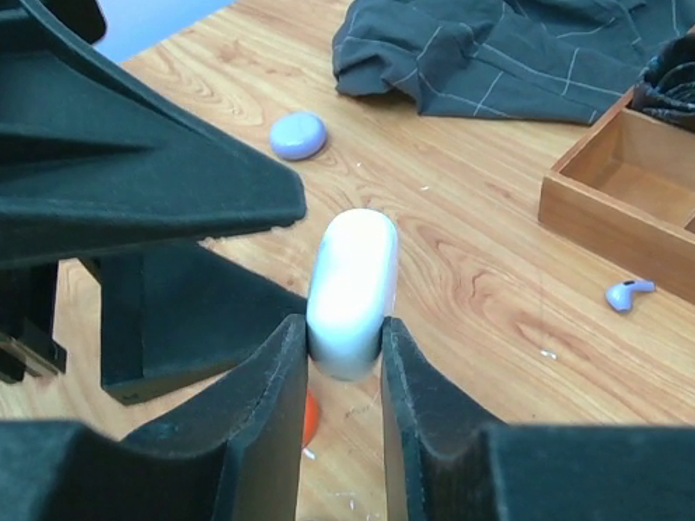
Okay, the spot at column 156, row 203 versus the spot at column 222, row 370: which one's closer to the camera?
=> spot at column 156, row 203
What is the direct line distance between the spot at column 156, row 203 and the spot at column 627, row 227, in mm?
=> 295
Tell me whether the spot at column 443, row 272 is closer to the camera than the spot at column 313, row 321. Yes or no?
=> No
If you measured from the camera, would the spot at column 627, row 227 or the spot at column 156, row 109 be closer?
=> spot at column 156, row 109
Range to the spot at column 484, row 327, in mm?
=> 341
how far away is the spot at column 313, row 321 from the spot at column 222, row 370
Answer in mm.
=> 62
